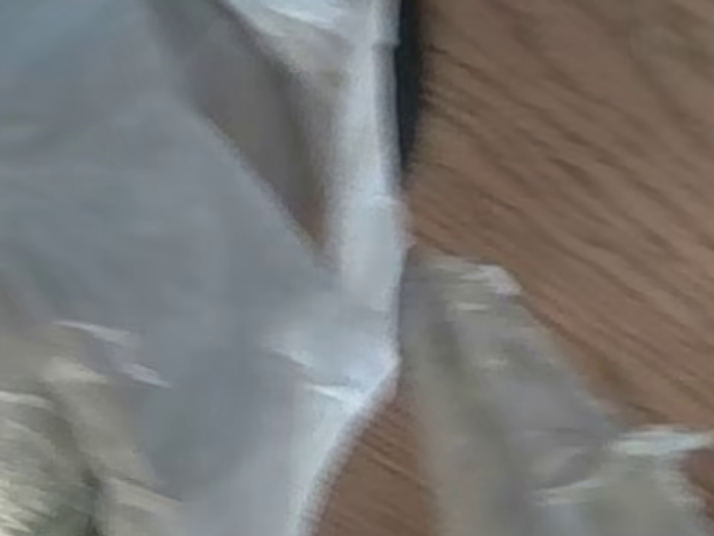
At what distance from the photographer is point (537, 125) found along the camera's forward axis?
410mm

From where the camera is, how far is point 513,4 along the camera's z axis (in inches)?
15.59

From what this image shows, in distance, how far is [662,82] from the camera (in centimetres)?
40.0

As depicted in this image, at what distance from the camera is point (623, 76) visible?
400mm

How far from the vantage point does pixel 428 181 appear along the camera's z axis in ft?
1.38

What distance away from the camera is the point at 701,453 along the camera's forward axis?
1.463 ft
